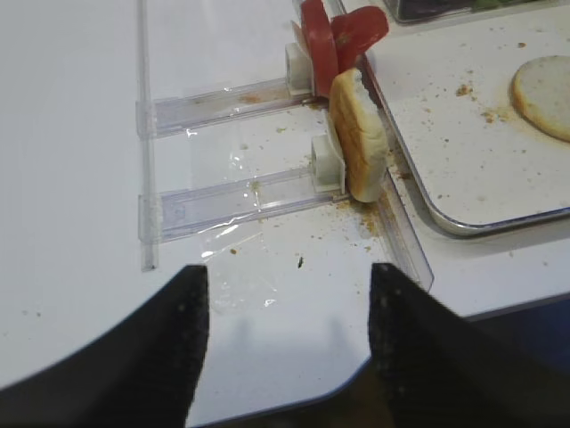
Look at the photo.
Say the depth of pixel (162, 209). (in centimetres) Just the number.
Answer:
33.3
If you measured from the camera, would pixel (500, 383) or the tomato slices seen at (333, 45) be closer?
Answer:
pixel (500, 383)
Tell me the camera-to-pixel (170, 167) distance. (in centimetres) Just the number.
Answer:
35.5
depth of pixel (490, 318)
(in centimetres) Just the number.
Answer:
28.1
